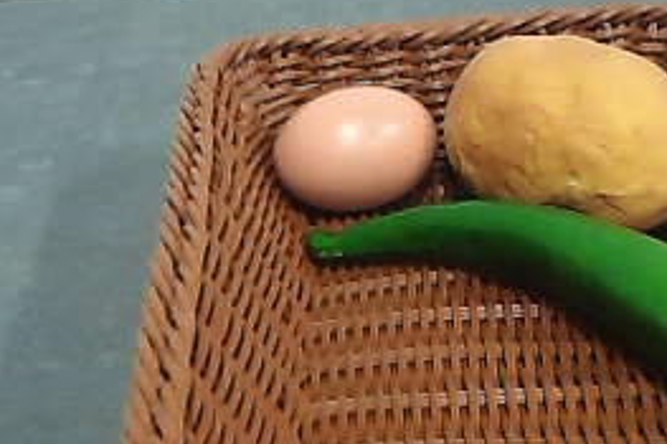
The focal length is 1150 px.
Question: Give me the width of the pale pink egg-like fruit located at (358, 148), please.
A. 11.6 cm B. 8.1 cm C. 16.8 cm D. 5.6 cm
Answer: D.

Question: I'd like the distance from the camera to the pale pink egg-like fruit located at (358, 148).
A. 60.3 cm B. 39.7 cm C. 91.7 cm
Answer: B.

